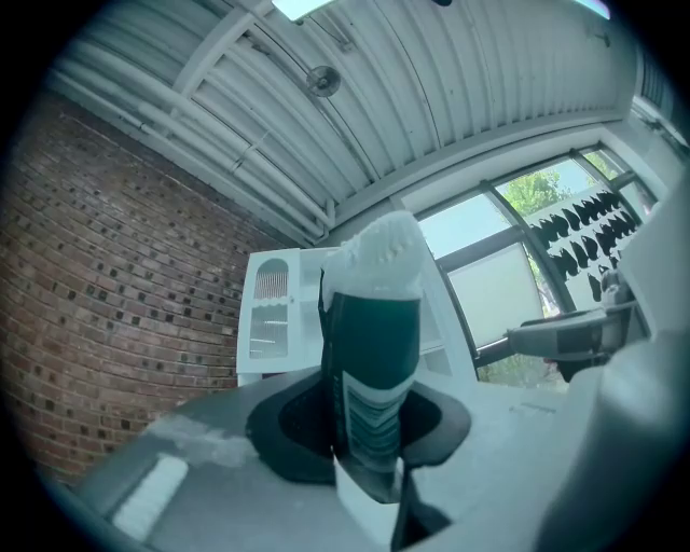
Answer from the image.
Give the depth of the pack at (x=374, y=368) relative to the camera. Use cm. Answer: The pack at (x=374, y=368) sits about 6.0cm away.
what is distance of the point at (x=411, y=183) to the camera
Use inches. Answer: It's roughly 55.2in from the lens.
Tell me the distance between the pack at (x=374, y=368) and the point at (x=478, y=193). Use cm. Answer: They're about 205.2cm apart.
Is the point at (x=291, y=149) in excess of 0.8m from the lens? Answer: Yes.
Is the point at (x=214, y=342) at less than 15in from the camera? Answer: No.
